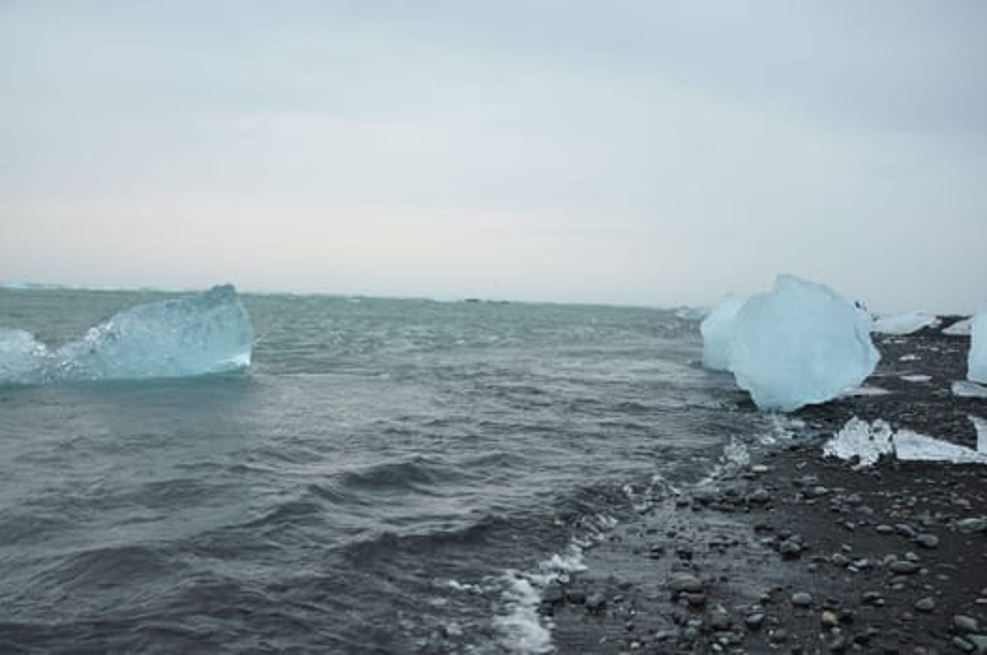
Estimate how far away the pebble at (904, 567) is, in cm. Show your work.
Opposite edges: (889, 567), (920, 567)
True span ≈ 27.6 cm
Apparent span = 920 - 889 = 31 px
Focal length ≈ 670 px
Depth = focal length × true span / apparent span = 670 × 27.6 / 31 = 596.5 cm
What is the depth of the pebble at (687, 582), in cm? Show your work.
Opposite edges: (667, 582), (702, 583)
True span ≈ 29.2 cm
Apparent span = √((702 - 667)² + (583 - 582)²) = 35 px
Depth = focal length × true span / apparent span = 670 × 29.2 / 35 = 559.0 cm
